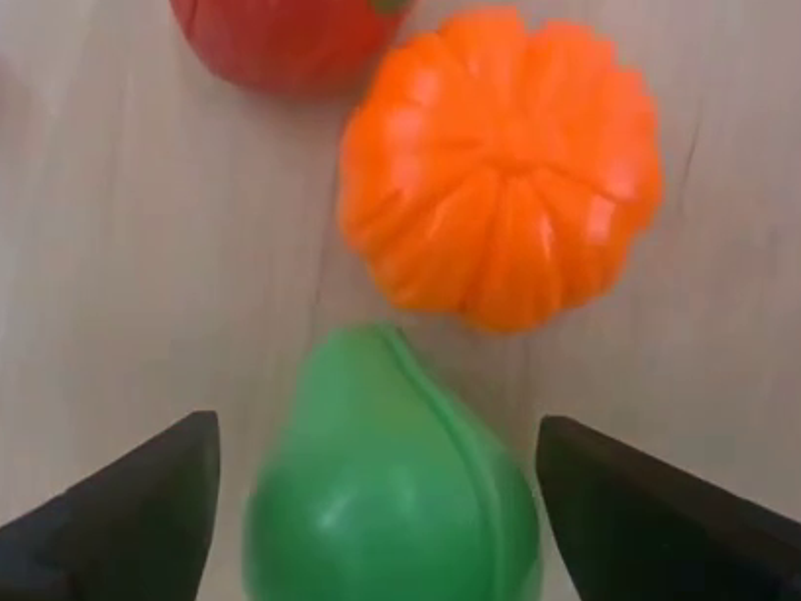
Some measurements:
Input: How far is the fingertip position from the green pear? Reply in plain English.
Output: Distance is 0.7 in.
